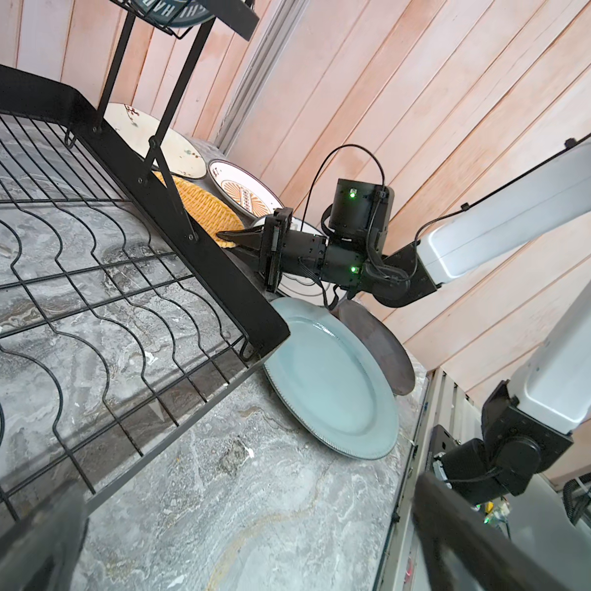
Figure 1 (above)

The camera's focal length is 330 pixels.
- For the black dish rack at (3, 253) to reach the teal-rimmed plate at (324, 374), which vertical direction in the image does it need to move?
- Down
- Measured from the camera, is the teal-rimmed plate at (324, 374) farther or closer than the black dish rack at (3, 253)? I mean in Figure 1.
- Farther
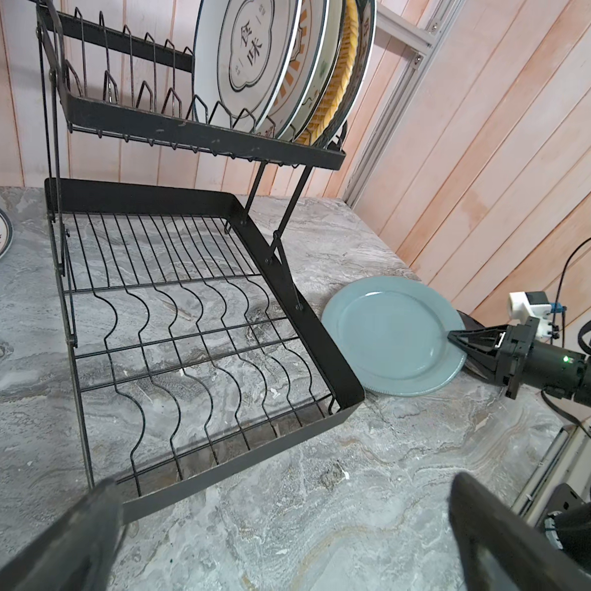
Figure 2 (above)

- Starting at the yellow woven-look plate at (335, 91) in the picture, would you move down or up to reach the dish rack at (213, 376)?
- Down
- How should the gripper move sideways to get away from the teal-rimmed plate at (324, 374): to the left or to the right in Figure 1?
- Left
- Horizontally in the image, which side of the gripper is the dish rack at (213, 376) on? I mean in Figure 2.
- Left
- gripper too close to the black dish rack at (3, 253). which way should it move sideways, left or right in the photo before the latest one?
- Right
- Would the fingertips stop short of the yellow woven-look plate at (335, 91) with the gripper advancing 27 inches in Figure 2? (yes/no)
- No
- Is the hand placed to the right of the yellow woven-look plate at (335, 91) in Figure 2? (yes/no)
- No
